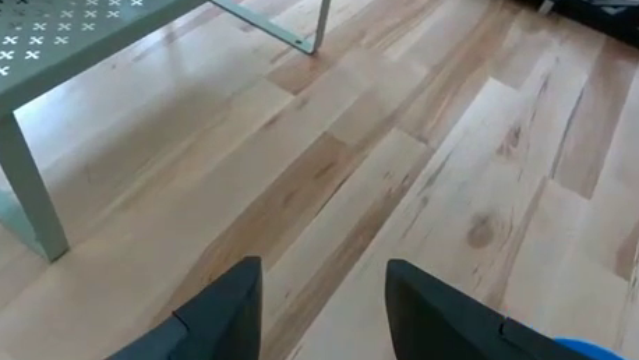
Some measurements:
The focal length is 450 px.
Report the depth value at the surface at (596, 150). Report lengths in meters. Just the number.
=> 0.455
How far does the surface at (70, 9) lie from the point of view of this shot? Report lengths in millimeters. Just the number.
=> 227
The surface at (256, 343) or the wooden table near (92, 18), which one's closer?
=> surface at (256, 343)
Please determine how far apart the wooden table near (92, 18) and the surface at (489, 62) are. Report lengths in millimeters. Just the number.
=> 421
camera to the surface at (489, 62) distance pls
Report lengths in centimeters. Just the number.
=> 51.7
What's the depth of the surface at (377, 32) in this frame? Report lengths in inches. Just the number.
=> 20.2
